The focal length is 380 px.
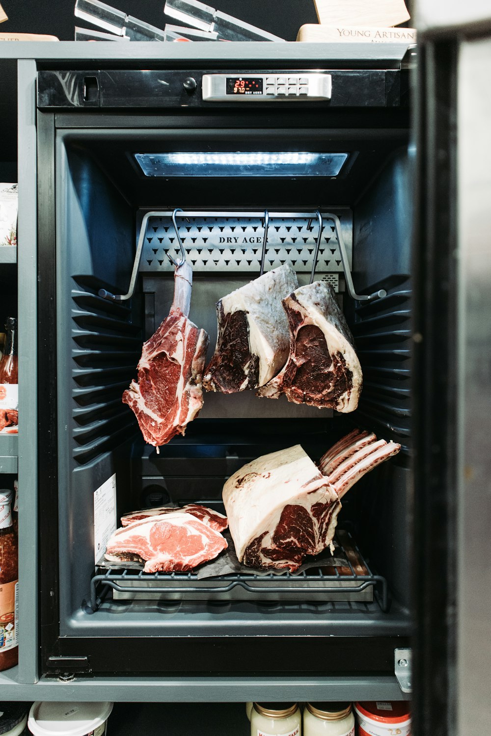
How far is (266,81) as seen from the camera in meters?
0.71

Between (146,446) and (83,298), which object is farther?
(146,446)

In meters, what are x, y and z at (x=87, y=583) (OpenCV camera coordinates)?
(-0.33, 0.45, 0.80)

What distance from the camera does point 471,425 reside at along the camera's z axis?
27 cm

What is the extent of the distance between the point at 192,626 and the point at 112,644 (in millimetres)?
159

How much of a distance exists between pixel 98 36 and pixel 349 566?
4.24ft

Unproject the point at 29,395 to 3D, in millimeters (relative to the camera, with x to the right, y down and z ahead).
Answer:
(-419, 53, 743)

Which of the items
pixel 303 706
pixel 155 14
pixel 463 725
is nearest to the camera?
pixel 463 725

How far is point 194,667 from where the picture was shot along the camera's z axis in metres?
0.76

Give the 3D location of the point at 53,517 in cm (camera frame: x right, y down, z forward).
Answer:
(-37, 29, 74)

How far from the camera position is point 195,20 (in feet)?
3.05

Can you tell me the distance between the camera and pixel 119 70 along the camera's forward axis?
0.72 metres

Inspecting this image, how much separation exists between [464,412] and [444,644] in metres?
0.17

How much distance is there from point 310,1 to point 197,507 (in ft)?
5.30

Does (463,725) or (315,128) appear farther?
(315,128)

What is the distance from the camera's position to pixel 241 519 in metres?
0.83

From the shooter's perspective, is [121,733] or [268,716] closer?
[268,716]

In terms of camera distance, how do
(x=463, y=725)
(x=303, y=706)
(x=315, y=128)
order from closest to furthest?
(x=463, y=725) < (x=315, y=128) < (x=303, y=706)

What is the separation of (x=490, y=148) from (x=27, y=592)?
0.96 metres

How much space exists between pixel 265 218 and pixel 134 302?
442 millimetres

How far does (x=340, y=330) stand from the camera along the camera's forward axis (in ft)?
2.87

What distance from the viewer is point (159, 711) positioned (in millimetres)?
1011

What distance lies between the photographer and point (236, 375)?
922mm
